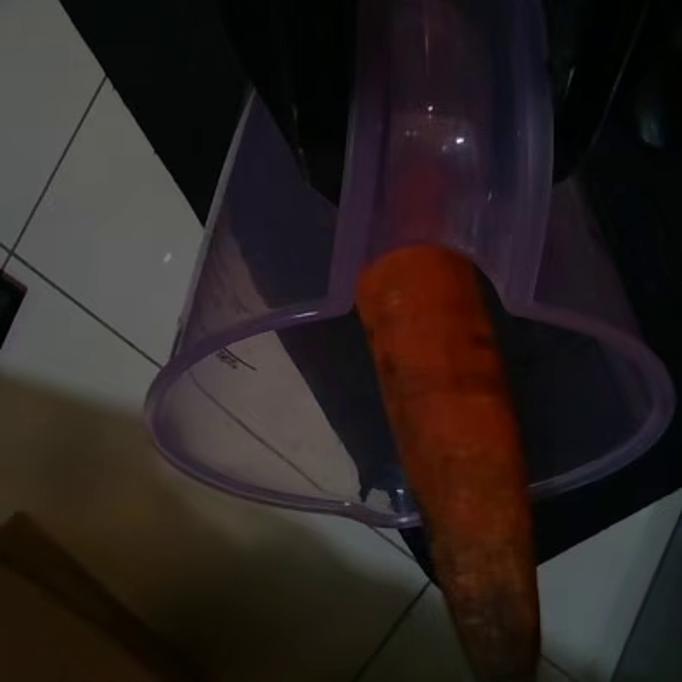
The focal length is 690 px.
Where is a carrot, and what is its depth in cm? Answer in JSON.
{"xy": [421, 308], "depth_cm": 9.5}
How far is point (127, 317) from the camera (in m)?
0.794
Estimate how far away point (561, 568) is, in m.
0.701
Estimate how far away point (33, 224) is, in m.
0.811
